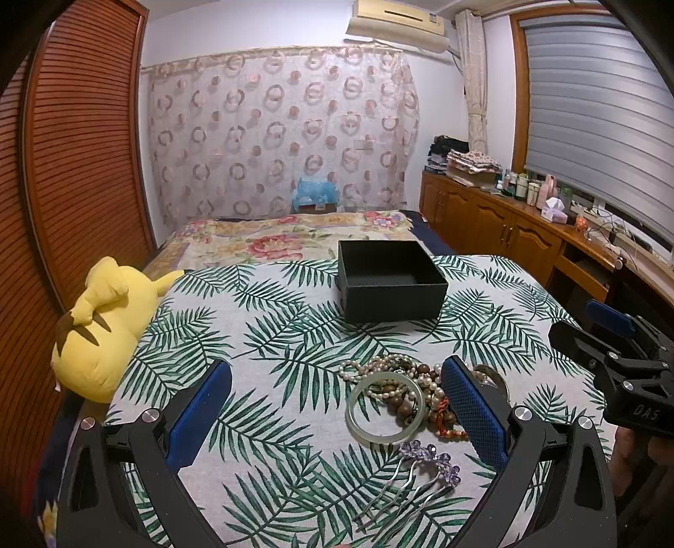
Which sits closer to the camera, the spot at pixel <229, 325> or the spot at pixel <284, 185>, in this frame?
The spot at pixel <229, 325>

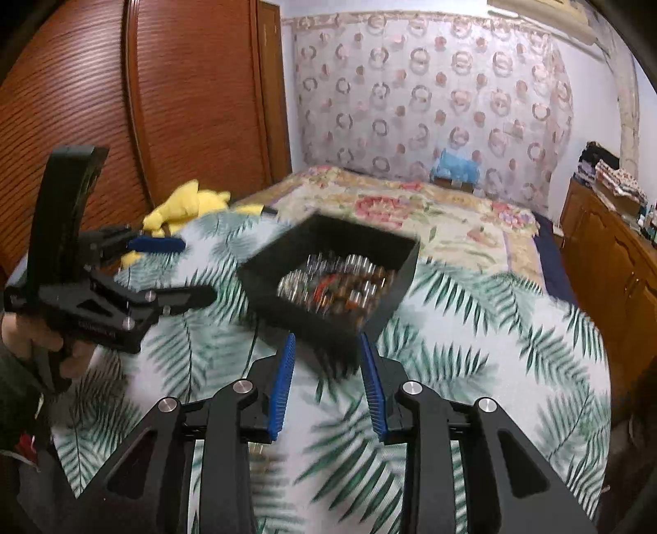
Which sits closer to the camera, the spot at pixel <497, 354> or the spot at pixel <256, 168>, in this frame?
The spot at pixel <497, 354>

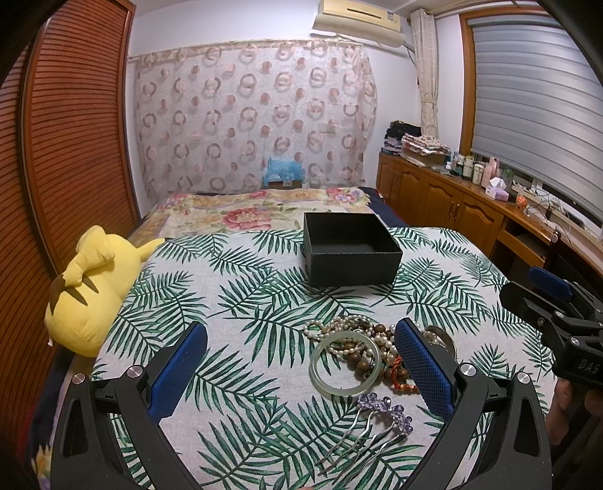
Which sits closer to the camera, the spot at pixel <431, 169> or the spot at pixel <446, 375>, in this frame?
The spot at pixel <446, 375>

